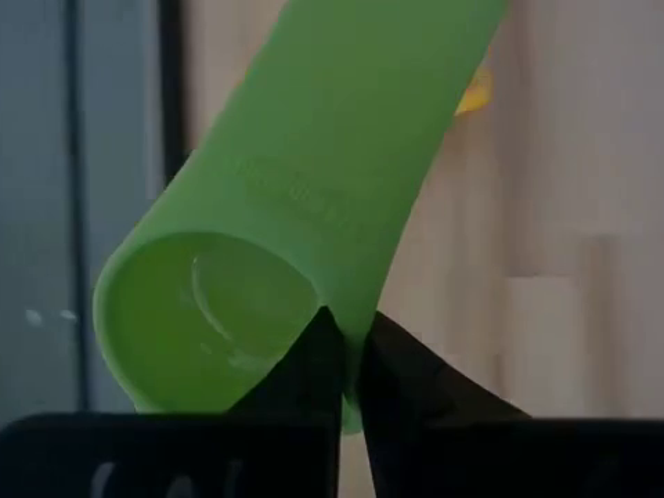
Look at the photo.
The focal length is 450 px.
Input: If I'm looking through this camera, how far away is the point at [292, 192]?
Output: About 0.094m
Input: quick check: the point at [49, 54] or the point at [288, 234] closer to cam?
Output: The point at [288, 234]
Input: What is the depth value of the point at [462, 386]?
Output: About 0.067m
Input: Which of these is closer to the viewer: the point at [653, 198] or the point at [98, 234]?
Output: The point at [653, 198]
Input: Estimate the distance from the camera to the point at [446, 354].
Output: About 0.324m
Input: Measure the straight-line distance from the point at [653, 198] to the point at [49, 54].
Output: About 1.924m
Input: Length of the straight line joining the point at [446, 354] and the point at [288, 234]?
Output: About 0.259m
